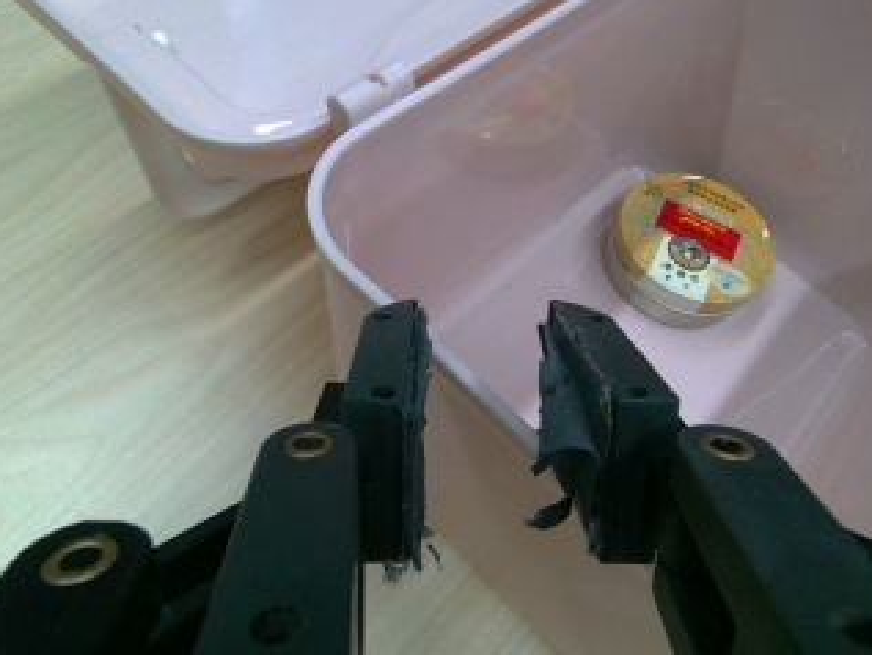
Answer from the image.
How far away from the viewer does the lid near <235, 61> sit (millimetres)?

Roughly 183 mm.

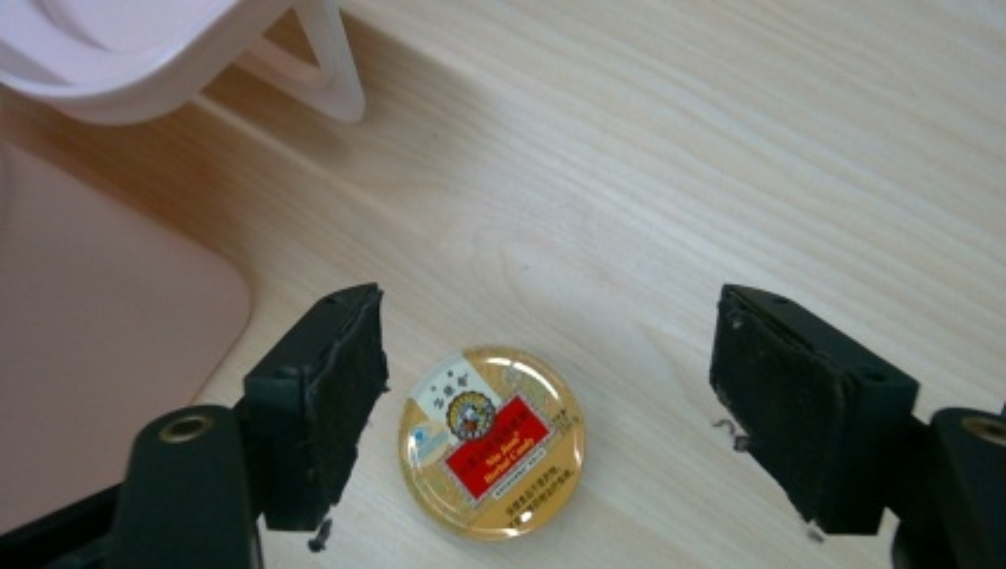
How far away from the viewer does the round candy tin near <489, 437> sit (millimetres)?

Roughly 190 mm.

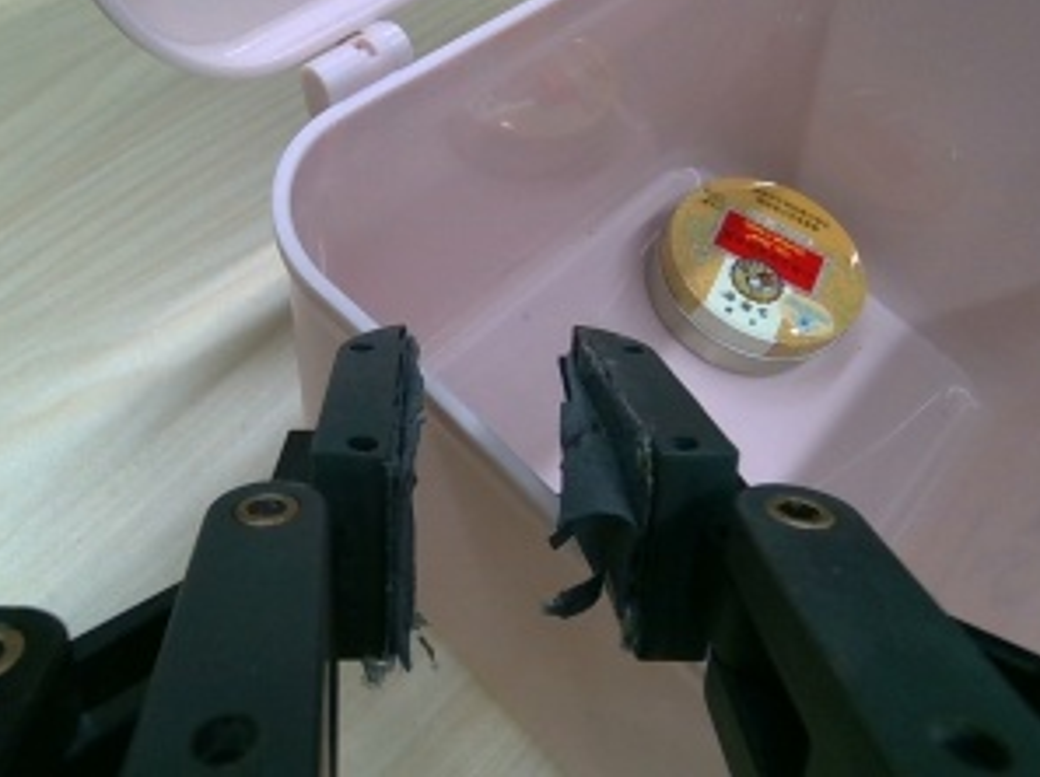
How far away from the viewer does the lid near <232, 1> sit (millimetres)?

Roughly 184 mm.

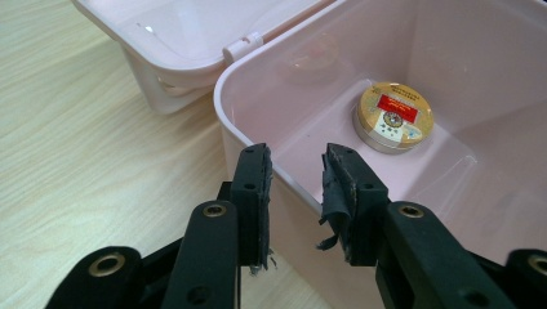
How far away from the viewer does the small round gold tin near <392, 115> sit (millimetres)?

Roughly 256 mm.

